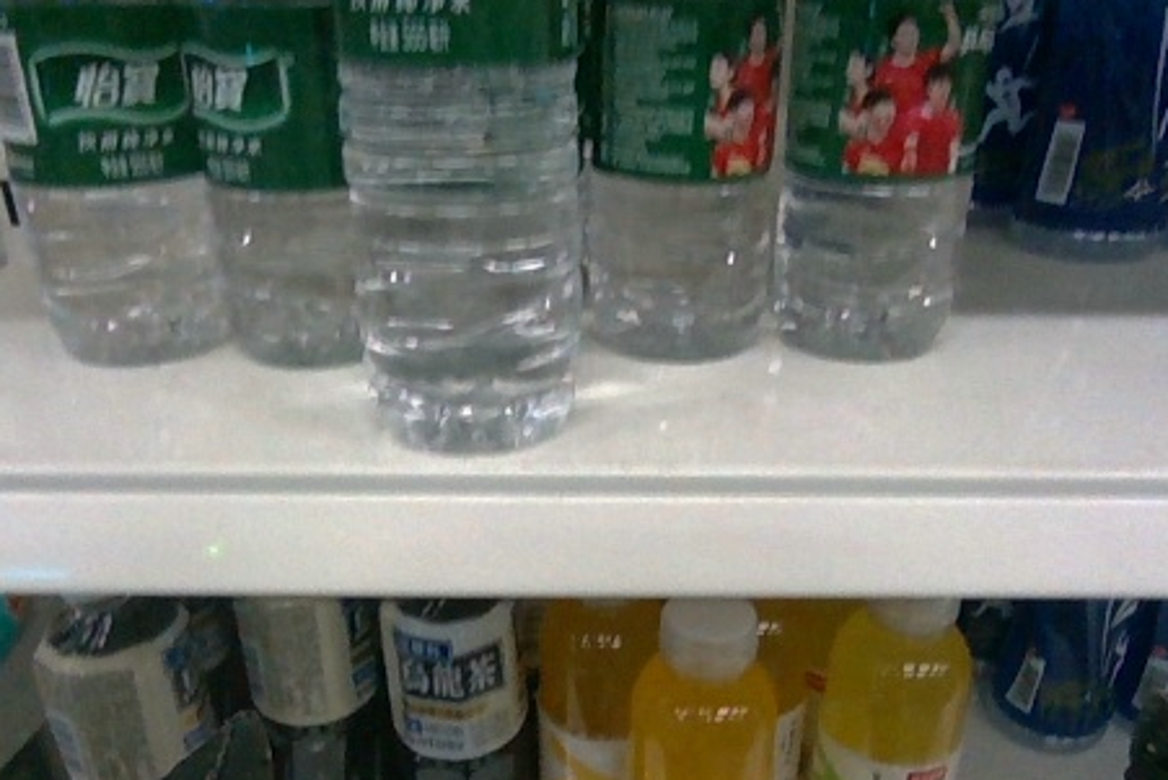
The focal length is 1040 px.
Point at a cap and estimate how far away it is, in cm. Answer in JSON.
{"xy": [708, 636], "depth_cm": 41.5}
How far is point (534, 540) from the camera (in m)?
0.29
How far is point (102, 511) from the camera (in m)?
0.29
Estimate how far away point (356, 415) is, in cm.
32.4
